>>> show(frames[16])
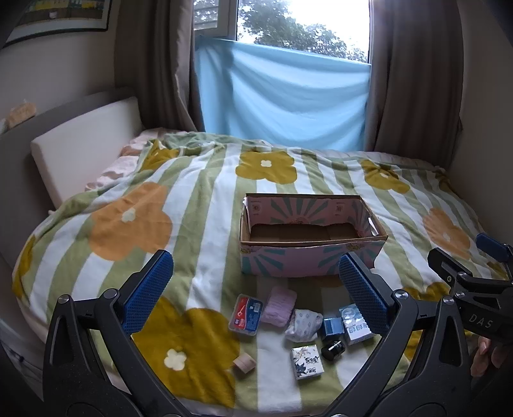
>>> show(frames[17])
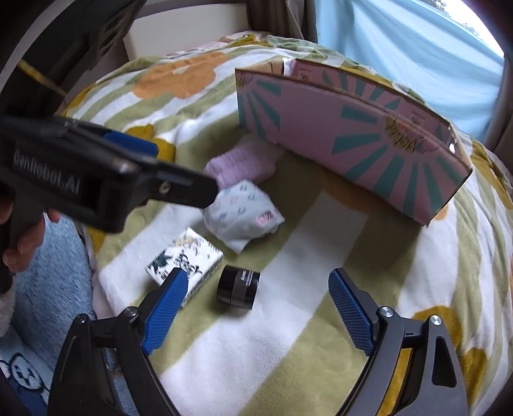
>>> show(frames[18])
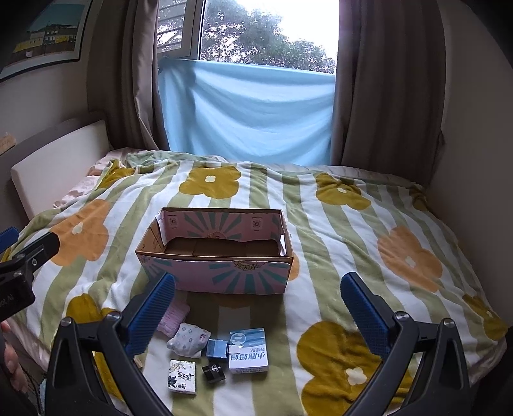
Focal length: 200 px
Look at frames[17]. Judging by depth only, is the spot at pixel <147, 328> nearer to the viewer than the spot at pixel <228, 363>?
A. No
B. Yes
B. Yes
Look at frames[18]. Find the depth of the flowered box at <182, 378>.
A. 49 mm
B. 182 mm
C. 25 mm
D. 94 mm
B. 182 mm
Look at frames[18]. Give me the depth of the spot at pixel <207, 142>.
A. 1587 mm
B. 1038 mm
B. 1038 mm
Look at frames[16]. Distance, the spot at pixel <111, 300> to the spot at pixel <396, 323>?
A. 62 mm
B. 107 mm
B. 107 mm
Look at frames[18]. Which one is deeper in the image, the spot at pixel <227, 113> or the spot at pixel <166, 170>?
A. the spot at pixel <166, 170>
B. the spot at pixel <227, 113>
B. the spot at pixel <227, 113>
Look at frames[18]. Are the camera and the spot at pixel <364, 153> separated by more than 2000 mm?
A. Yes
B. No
B. No
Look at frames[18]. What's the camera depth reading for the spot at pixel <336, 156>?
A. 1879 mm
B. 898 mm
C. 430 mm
B. 898 mm
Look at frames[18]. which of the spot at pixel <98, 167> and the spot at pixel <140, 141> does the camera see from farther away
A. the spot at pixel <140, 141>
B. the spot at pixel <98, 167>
A. the spot at pixel <140, 141>
